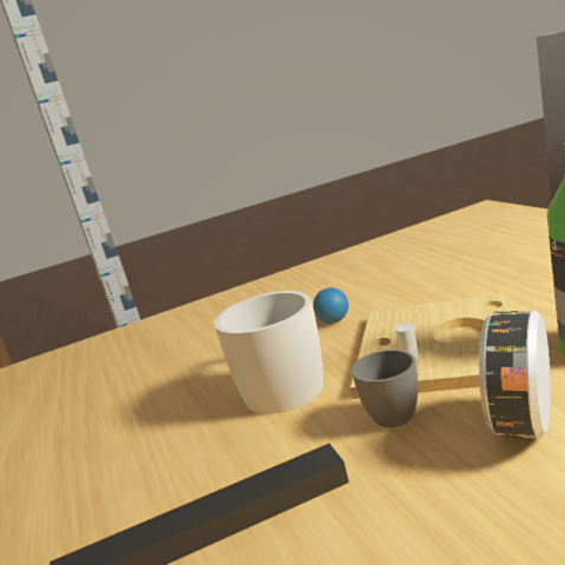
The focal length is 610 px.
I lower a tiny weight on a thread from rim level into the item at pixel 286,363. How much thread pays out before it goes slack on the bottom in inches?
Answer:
3.0 inches
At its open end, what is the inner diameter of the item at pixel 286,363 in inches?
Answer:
3.0 inches
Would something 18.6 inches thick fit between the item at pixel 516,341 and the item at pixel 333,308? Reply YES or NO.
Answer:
NO
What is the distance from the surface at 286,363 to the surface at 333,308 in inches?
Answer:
6.4 inches
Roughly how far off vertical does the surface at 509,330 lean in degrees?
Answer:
71°
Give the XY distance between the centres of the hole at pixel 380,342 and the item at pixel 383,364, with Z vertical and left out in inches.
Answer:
4.3 inches
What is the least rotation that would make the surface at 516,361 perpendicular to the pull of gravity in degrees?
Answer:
50°
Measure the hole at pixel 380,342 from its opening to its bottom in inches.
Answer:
0.3 inches
